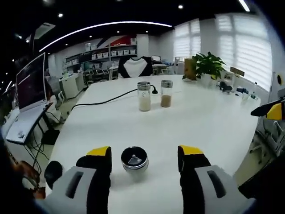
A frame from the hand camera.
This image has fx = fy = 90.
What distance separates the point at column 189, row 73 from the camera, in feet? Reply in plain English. The depth is 3.3 ft.
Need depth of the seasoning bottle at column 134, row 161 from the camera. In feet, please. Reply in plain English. Depth: 0.4 ft.
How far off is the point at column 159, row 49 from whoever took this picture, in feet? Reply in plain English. It's roughly 15.3 ft from the lens.
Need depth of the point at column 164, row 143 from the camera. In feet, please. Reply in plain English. Roughly 0.8 ft from the viewpoint.
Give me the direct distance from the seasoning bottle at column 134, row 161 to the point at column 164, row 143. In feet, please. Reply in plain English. Around 0.5 ft, point to point.
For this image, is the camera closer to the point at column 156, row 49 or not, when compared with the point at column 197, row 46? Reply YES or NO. NO
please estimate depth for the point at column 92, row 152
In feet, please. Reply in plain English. Its depth is about 0.3 ft.
